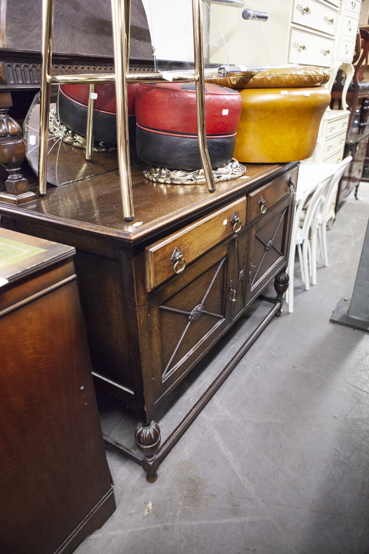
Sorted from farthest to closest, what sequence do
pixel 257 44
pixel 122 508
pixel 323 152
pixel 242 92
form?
pixel 323 152 > pixel 257 44 > pixel 242 92 > pixel 122 508

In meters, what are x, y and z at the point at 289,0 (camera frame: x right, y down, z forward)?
(0.61, -1.60, 2.09)

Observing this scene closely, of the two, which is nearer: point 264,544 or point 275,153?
point 264,544

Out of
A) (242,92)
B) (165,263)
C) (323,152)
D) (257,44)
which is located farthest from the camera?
(323,152)

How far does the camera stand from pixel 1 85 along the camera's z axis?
1.01 meters

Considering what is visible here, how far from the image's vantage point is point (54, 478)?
36.6 inches

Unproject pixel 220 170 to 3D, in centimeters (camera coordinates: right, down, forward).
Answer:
(13, -39, 133)

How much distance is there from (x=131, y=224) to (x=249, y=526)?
104cm

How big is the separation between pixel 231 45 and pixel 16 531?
2.40 metres

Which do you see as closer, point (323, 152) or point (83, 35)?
point (83, 35)

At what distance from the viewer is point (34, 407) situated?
0.83m

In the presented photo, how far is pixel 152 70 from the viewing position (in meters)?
1.66

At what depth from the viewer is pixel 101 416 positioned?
157 centimetres

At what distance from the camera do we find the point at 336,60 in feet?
9.47

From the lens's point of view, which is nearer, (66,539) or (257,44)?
(66,539)

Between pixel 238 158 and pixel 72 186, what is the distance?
754 millimetres

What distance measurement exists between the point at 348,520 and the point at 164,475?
2.10 ft

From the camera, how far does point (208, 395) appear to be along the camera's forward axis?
1.54m

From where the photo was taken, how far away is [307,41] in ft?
7.76

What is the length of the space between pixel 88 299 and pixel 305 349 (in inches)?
53.5

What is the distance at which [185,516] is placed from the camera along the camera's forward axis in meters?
1.20

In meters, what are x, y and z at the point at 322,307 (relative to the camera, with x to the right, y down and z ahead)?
(0.91, 0.20, 2.38)

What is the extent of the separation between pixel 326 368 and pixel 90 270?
1.39m
